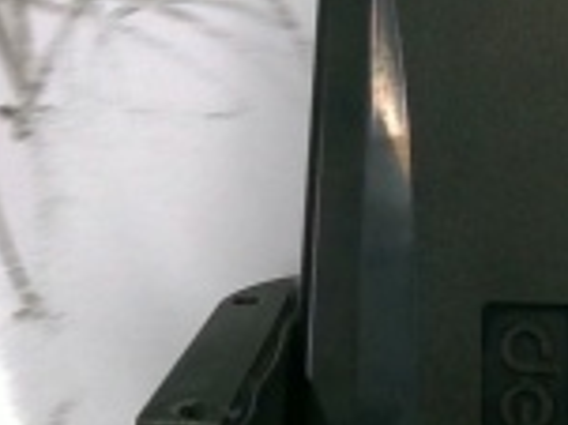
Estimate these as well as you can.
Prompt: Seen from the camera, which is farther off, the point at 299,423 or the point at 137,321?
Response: The point at 137,321 is more distant.

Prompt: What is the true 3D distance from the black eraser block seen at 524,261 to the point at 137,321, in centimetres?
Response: I'd say 5.9 centimeters.

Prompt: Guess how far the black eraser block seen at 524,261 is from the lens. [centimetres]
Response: Roughly 7.3 centimeters from the viewpoint.

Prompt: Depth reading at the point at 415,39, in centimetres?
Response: 8.1 centimeters from the camera.

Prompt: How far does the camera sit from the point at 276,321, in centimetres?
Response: Somewhere near 7.9 centimeters.

